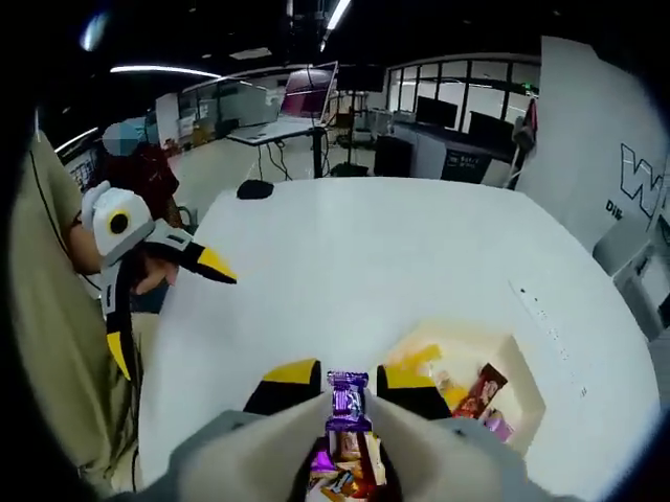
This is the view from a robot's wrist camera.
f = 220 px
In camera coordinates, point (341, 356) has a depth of 22 centimeters.
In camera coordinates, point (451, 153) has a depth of 170 centimeters.
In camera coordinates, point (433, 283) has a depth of 31 centimeters.
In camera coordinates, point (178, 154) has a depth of 415 centimeters.
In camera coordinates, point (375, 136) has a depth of 384 centimeters.
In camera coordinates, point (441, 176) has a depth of 186 centimeters.
